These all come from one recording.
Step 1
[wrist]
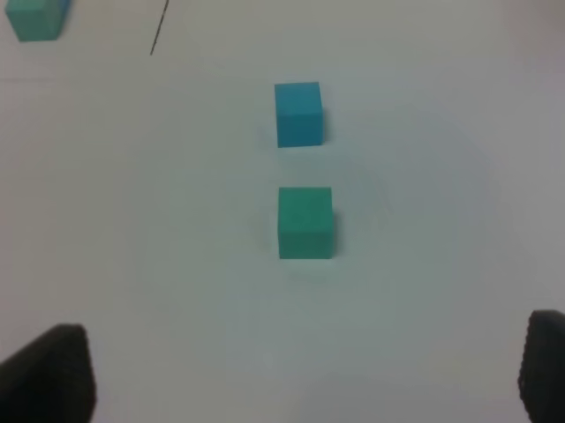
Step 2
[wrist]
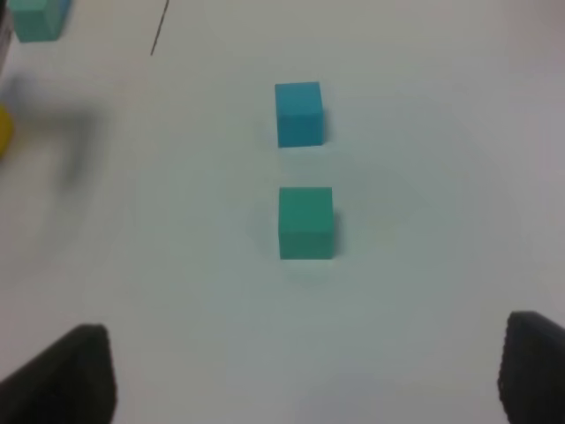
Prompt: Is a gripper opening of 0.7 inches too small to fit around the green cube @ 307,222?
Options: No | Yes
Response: Yes

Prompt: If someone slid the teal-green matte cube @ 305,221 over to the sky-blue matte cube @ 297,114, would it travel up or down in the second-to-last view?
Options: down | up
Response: up

